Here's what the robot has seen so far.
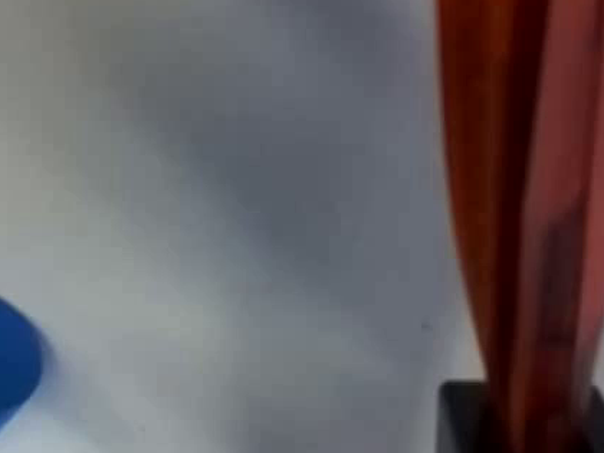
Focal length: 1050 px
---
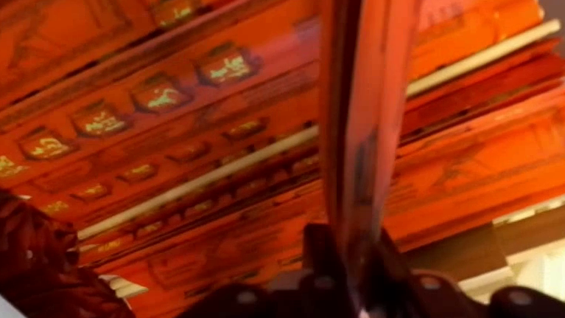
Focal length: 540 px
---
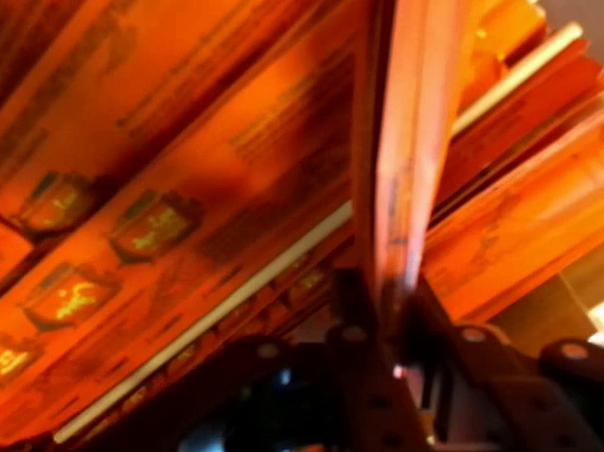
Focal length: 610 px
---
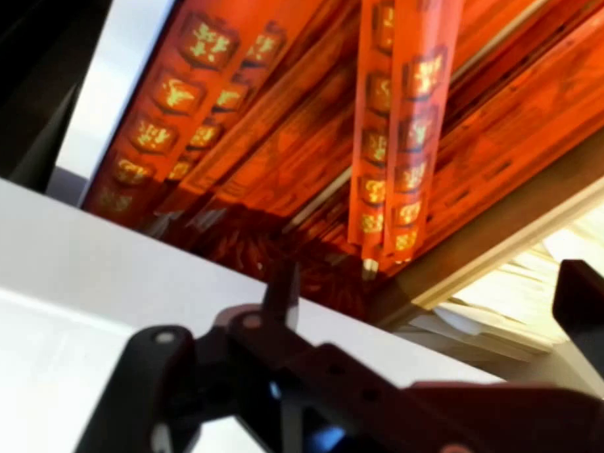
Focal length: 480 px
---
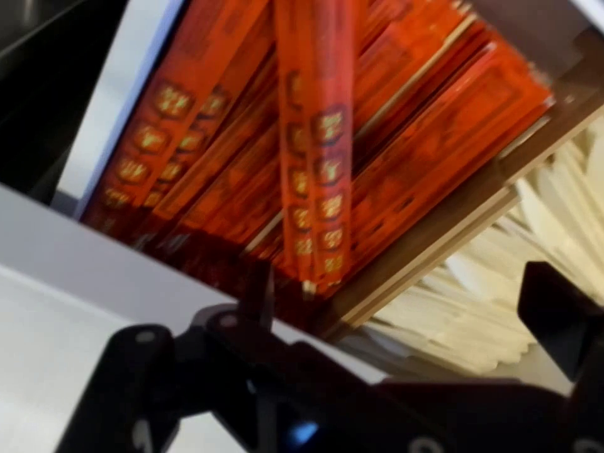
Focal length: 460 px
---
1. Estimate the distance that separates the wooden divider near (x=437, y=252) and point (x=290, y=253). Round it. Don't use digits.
nine centimetres
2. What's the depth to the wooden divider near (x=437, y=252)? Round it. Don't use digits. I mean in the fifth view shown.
twenty-seven centimetres
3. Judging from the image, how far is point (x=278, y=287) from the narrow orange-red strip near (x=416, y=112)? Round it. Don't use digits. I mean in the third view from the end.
eight centimetres
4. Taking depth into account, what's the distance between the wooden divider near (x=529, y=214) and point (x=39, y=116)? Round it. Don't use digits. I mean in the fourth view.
twenty-three centimetres
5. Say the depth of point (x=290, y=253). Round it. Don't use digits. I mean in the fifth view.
thirty centimetres
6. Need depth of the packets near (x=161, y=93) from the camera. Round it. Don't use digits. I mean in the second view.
nineteen centimetres
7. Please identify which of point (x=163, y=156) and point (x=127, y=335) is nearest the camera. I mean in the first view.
point (x=163, y=156)
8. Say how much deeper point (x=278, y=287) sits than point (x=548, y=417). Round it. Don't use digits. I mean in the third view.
nine centimetres
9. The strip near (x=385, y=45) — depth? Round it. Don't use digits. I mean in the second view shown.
twelve centimetres
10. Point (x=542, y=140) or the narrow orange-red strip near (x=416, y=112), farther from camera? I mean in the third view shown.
point (x=542, y=140)
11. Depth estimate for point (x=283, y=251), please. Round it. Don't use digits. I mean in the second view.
twenty-four centimetres
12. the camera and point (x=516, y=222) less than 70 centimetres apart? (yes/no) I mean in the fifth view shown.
yes
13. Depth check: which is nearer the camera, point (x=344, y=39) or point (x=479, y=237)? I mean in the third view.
point (x=344, y=39)
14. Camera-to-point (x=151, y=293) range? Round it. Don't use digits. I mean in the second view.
twenty-six centimetres
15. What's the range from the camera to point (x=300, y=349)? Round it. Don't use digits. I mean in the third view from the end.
thirteen centimetres
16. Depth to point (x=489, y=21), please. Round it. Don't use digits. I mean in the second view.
nineteen centimetres
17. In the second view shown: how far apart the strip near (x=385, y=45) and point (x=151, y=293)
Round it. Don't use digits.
nineteen centimetres
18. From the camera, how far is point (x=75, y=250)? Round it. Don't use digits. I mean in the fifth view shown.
twenty-two centimetres
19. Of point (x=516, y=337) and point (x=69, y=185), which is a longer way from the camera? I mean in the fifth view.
point (x=516, y=337)
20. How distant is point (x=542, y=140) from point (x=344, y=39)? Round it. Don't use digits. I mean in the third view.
six centimetres
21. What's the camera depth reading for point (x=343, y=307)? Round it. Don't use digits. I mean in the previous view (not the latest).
thirty centimetres
